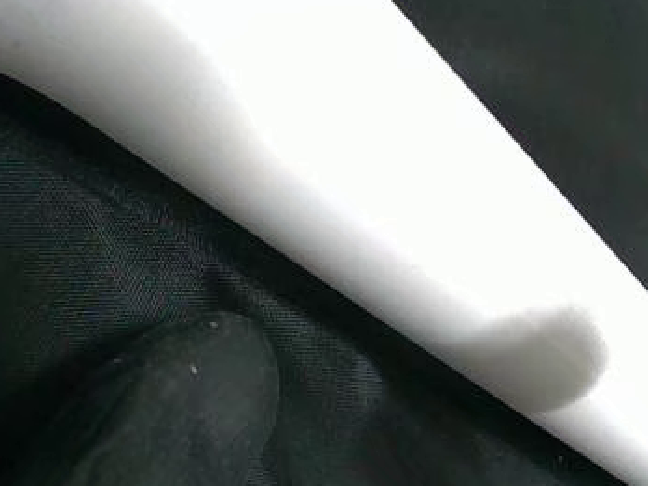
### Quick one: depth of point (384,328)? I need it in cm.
It's 12.2 cm away.

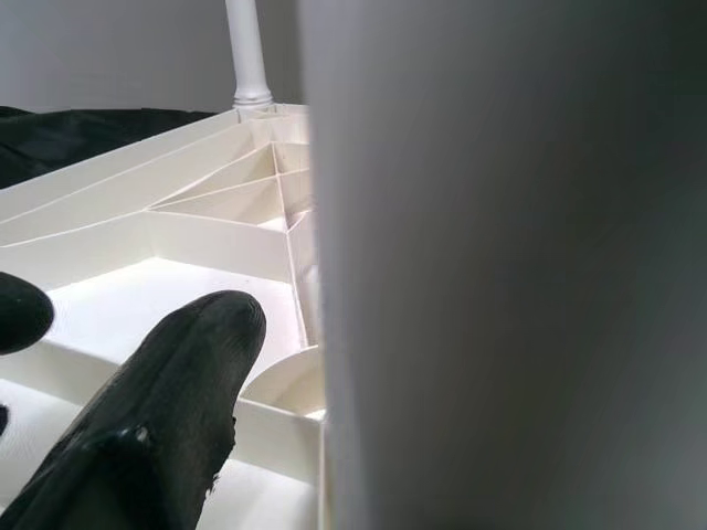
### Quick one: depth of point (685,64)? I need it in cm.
It's 6.1 cm away.

